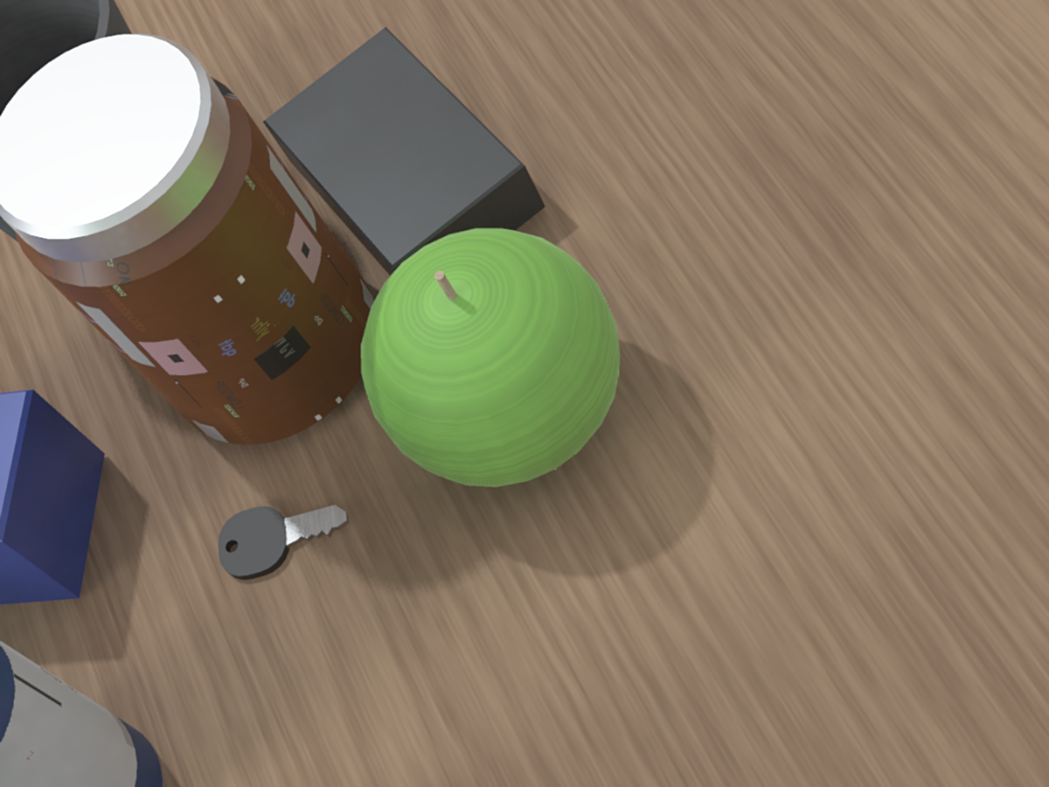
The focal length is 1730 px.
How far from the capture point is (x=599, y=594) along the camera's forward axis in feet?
1.509

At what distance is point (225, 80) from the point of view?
0.592 m

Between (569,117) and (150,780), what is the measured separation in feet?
0.767

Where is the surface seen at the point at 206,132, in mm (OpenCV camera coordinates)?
(-78, -64, 424)

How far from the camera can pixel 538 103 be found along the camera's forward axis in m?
0.546

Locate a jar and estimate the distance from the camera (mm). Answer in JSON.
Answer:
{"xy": [183, 237], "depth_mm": 430}

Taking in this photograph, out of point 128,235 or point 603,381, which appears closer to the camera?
point 128,235

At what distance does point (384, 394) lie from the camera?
448mm

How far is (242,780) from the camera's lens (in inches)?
18.29

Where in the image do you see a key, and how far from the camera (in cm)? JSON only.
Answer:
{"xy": [271, 538], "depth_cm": 49.5}

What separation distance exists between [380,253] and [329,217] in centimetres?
4.9

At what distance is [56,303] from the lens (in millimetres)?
566

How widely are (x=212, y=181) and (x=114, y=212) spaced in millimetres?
26

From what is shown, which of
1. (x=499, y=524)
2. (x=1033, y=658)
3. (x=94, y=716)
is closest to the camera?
(x=1033, y=658)

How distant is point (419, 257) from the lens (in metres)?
0.456

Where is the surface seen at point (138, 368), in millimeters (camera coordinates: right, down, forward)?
(-108, -7, 483)

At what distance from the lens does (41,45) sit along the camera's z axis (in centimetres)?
53.2

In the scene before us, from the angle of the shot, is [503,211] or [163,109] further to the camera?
[503,211]
